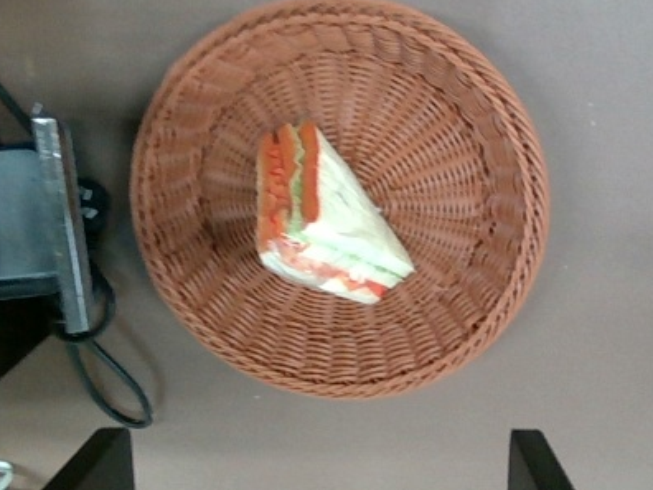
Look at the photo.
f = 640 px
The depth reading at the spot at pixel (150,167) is 45.8 cm.
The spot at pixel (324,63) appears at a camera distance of 45.5 cm.
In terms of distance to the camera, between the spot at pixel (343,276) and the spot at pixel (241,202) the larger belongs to the spot at pixel (241,202).
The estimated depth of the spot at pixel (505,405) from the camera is 54.5 cm.
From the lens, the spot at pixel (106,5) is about 47.4 cm away.
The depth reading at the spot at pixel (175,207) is 48.8 cm.
